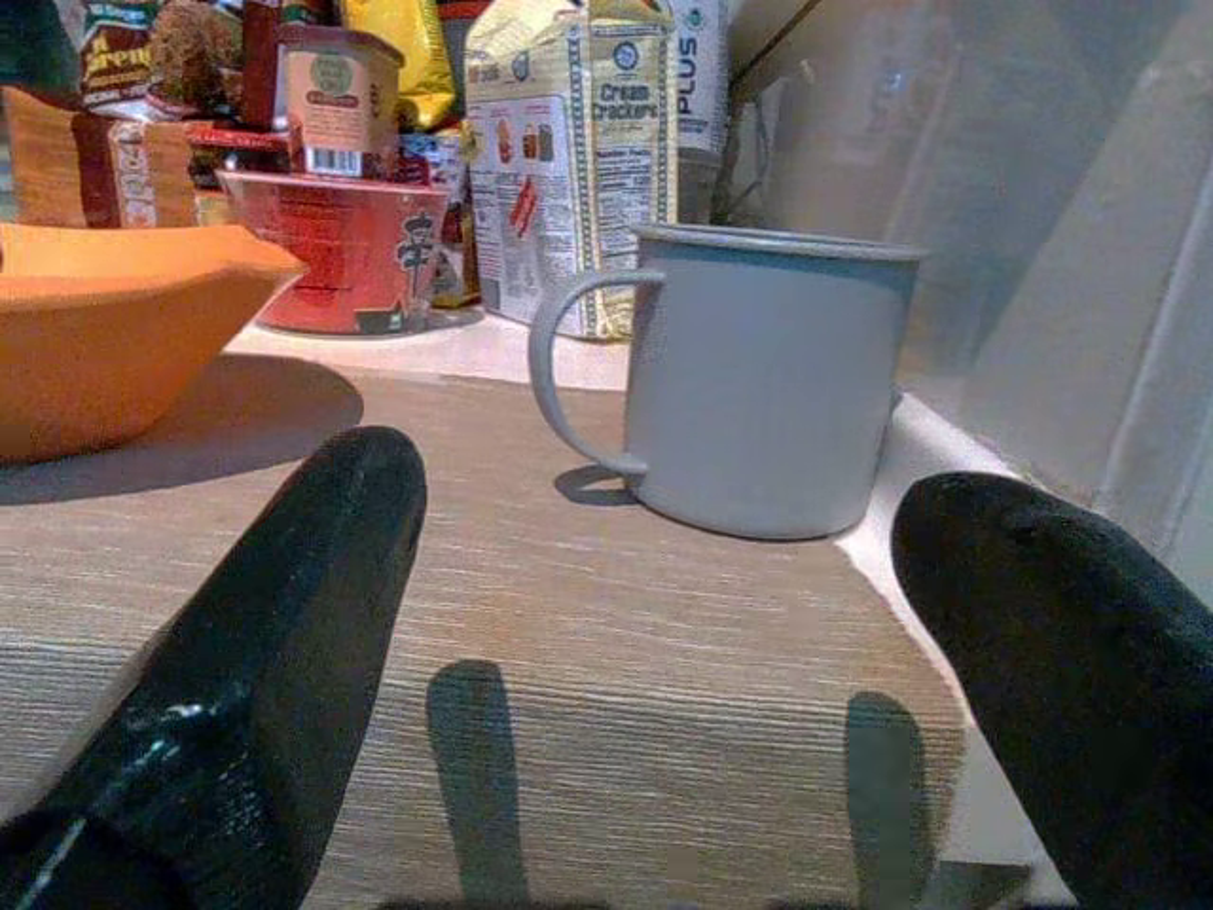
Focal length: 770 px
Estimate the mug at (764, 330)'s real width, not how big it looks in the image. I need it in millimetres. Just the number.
102
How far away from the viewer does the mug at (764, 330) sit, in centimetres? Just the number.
19.1
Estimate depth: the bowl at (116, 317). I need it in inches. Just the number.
7.1
